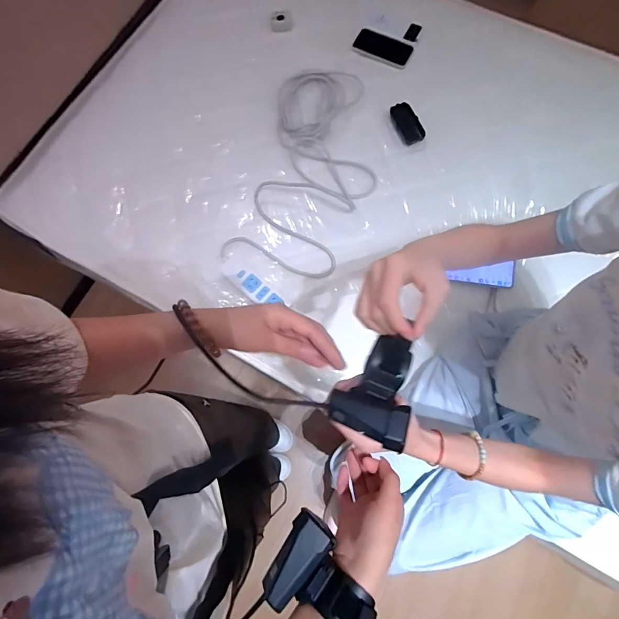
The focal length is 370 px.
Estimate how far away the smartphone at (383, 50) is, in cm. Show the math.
Edges: (356, 37), (409, 58)
True span across the view ~ 15.3 cm
Apparent span = sqrt((409 - 356)**2 + (58 - 37)**2) = 57 px
Distance from the camera = focal length * true span / apparent span = 370 * 15.3 / 57 = 99.3 cm
